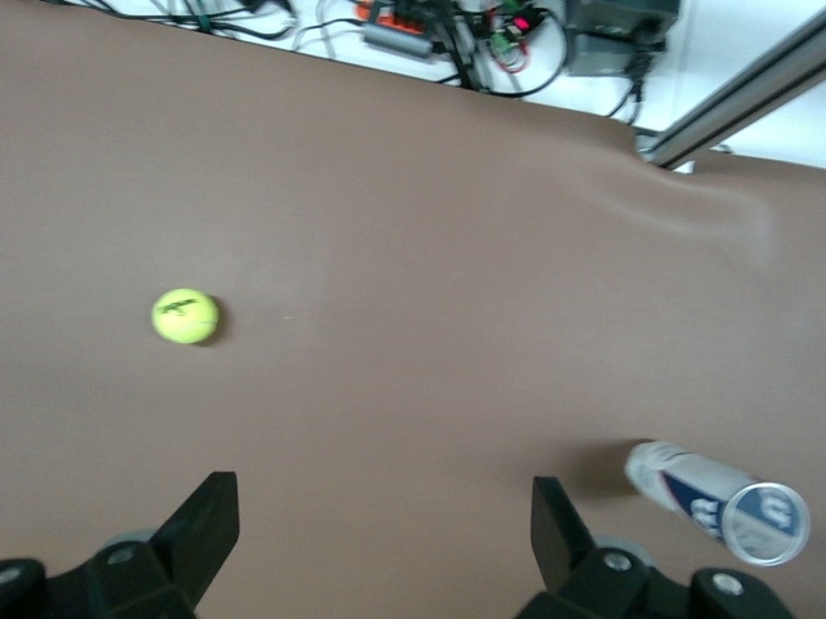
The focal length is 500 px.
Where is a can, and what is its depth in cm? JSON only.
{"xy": [758, 516], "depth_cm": 46.6}
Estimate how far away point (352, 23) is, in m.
0.69
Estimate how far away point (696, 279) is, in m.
0.68
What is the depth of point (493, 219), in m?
0.68
